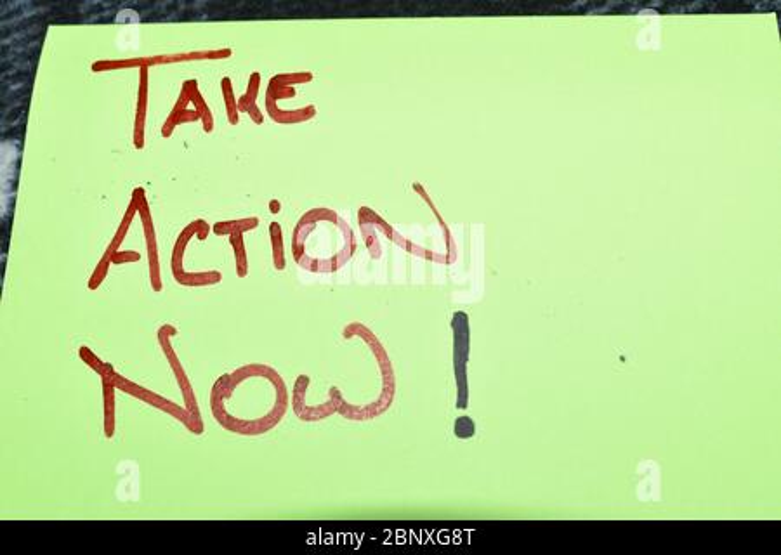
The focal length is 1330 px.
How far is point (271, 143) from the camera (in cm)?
14.0
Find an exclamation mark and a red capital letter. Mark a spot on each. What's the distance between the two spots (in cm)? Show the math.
Exclamation mark: pixel (462, 372), depth ≈ 13.5 cm
Red capital letter: pixel (131, 254), depth ≈ 13.8 cm
Offset in the image plane ≈ 3.6 cm
Depth offset = 13.8 - 13.5 = 0.3 cm
Distance = √(offset in the image plane² + depth offset²) = √(3.6² + 0.3²) = 3.6 cm
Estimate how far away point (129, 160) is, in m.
0.140
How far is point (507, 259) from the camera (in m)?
0.137
